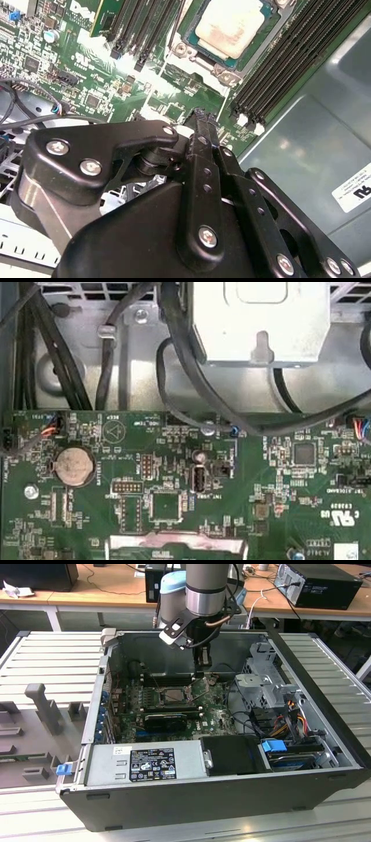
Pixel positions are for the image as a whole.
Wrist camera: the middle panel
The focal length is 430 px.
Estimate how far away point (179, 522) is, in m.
0.228
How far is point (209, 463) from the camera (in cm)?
22.8
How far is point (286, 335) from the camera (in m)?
0.149
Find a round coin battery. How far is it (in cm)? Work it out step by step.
Position in the image: (73, 466)
Endpoints: (60, 452), (88, 480)
Size in pixels = sqrt((88 - 60)**2 + (480 - 452)**2) = 40 px
True size ~ 2.1 cm
Depth = focal length * true size / size in pixels = 430 * 2.1 / 40 = 22.6 cm
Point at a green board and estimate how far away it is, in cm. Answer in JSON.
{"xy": [274, 492], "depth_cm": 22.8}
